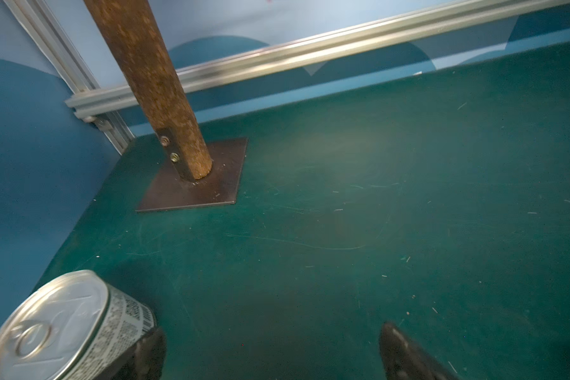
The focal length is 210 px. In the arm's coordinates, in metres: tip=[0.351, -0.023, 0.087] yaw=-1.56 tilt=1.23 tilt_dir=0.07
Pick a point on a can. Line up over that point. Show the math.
Can: at (61, 327)
Spot straight below the gripper: (288, 364)
Error right in the image ~ -0.151 m
Error up in the image ~ 0.016 m
Image right, in the arm's axes = (cos(yaw), sin(yaw)) = (cos(-1.56), sin(-1.56)) = (0.011, -1.000)
Image up, in the arm's axes = (-sin(yaw), cos(yaw)) = (1.000, 0.011)
Move = error right * image right + error up * image up = -0.151 * (0.011, -1.000) + 0.016 * (1.000, 0.011) = (0.014, 0.151) m
New position = tip + move = (0.351, -0.023) + (0.014, 0.151) = (0.365, 0.128) m
Length of the move = sqrt(0.014**2 + 0.151**2) = 0.152 m
Lined up already (within 0.02 m)? 0.152 >= 0.02, so no
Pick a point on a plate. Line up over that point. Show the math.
Plate: at (214, 188)
Spot straight below the gripper: (288, 364)
Error right in the image ~ -0.086 m
Error up in the image ~ 0.181 m
Image right, in the arm's axes = (cos(yaw), sin(yaw)) = (cos(-1.56), sin(-1.56)) = (0.011, -1.000)
Image up, in the arm's axes = (-sin(yaw), cos(yaw)) = (1.000, 0.011)
Move = error right * image right + error up * image up = -0.086 * (0.011, -1.000) + 0.181 * (1.000, 0.011) = (0.180, 0.088) m
New position = tip + move = (0.351, -0.023) + (0.180, 0.088) = (0.531, 0.065) m
Length of the move = sqrt(0.180**2 + 0.088**2) = 0.200 m
Lined up already (within 0.02 m)? 0.200 >= 0.02, so no
